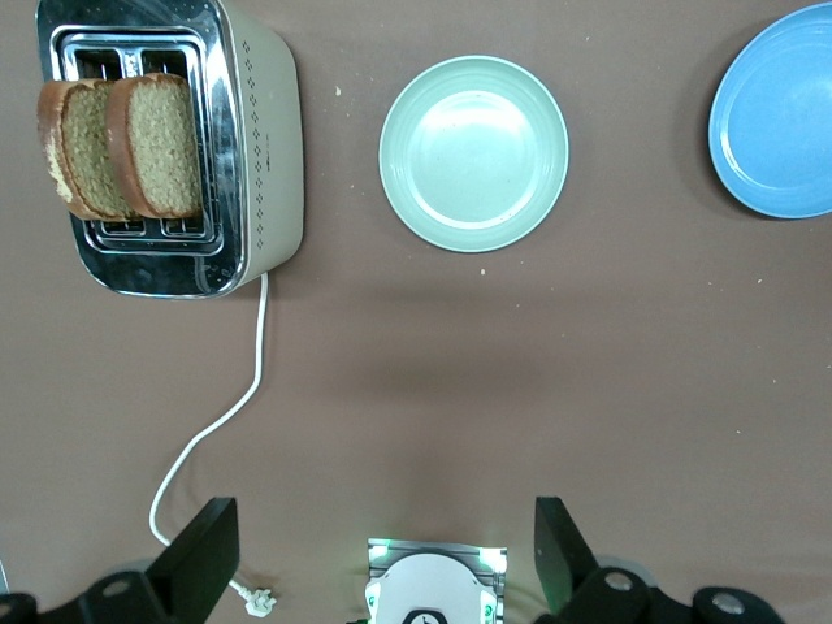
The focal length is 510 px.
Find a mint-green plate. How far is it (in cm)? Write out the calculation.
Pixel: (475, 142)
Edge pixels: (473, 56), (473, 251)
Apparent size = 251 - 56 = 195 px
True size ≈ 19.8 cm
Depth = focal length · true size / apparent size = 510 · 19.8 / 195 = 51.8 cm
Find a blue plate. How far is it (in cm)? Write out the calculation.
Pixel: (770, 133)
Edge pixels: (770, 26), (770, 215)
Apparent size = 215 - 26 = 189 px
True size ≈ 18.1 cm
Depth = focal length · true size / apparent size = 510 · 18.1 / 189 = 48.8 cm
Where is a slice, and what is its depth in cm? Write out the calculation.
Pixel: (151, 126)
Edge pixels: (145, 74), (160, 218)
Apparent size = √((160 - 145)² + (218 - 74)²) = 145 px
True size ≈ 10.2 cm
Depth = focal length · true size / apparent size = 510 · 10.2 / 145 = 35.9 cm
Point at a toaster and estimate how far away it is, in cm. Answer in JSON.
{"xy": [235, 64], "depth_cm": 38.2}
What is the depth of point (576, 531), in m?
0.12
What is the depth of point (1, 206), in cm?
60.6
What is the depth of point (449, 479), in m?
0.68
